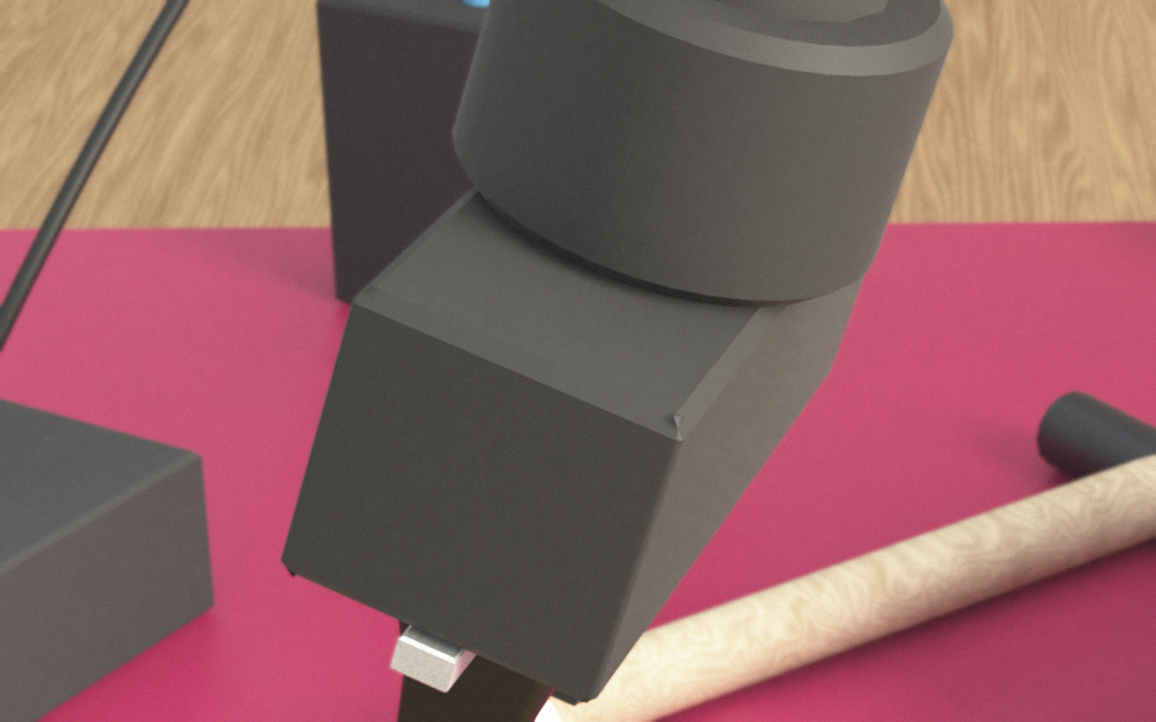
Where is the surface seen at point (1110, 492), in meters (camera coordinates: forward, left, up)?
(1.125, -0.167, -0.041)

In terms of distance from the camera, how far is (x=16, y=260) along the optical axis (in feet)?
4.59

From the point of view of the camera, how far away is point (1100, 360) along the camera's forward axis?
4.182 ft

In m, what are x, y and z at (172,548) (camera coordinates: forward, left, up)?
(1.100, 0.124, -0.057)

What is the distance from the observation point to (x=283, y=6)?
3.93 m

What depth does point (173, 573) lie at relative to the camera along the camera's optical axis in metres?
1.10

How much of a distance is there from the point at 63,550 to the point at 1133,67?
2.71 meters

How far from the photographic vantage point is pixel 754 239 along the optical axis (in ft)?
1.67

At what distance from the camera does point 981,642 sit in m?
1.09

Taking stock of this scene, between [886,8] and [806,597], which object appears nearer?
[886,8]

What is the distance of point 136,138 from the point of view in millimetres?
3562

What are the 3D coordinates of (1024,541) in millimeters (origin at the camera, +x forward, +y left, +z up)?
(1104, -137, -55)

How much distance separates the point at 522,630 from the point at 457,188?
79.6 centimetres

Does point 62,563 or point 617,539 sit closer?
point 617,539

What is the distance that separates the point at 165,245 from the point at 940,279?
0.996ft

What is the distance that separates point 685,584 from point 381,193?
9.85 inches

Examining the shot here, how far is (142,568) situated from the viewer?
1089 millimetres

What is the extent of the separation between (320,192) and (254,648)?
2324 millimetres

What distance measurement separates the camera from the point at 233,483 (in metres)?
1.21

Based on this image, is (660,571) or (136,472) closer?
(660,571)

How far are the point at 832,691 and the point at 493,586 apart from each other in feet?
1.87
